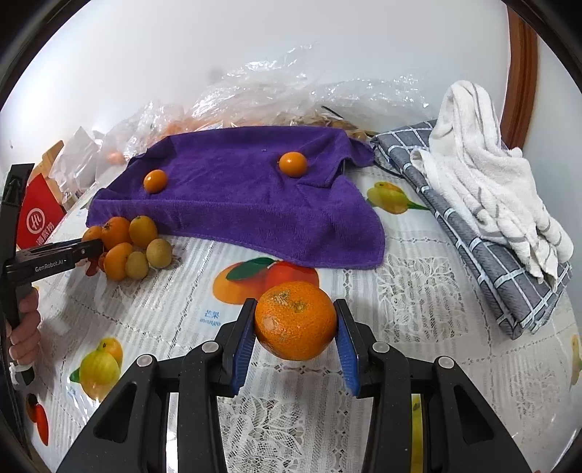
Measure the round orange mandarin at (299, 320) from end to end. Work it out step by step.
Real span ≈ 3.9 cm
Endpoints: (254, 320), (337, 320)
Apparent span = 337 − 254 = 83 px
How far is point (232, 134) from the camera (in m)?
0.326
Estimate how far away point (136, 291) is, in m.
0.166
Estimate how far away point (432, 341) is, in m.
0.128
